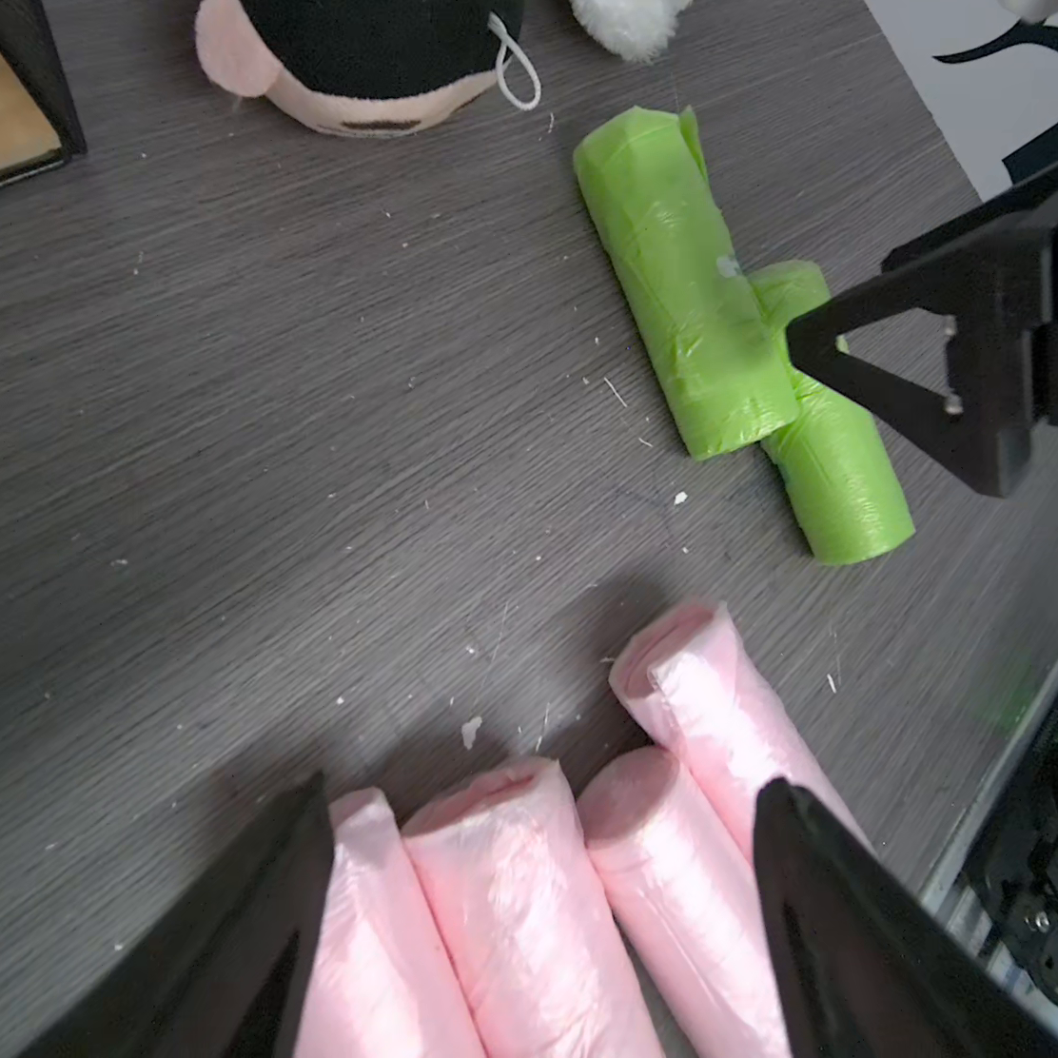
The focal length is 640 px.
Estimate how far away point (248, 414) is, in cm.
23.4
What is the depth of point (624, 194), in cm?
28.1
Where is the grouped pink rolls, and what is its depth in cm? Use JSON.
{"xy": [519, 904], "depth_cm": 18.9}
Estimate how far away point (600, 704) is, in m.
0.263
